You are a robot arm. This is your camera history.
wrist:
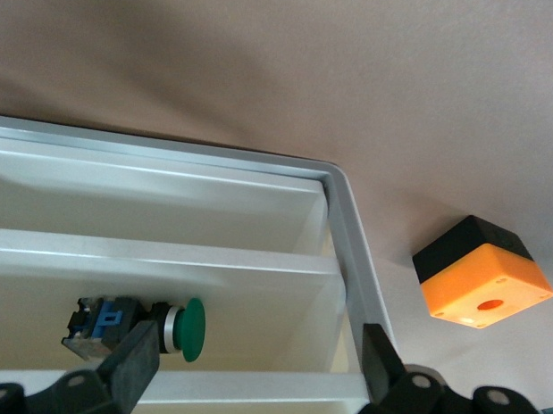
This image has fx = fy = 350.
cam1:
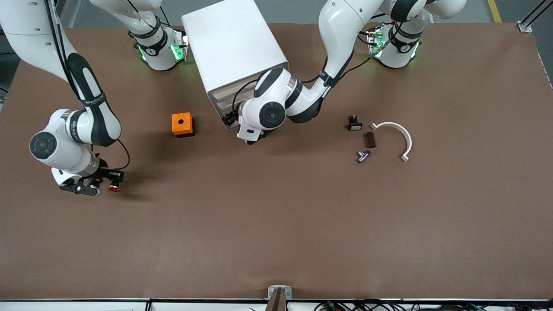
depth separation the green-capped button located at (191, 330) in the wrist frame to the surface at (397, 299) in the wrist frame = 208 mm.
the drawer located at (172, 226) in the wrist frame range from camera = 271 mm.
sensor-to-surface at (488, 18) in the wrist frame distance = 184 mm.
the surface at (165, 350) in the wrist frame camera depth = 209 mm.
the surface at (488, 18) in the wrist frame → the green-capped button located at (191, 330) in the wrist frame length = 243 mm.
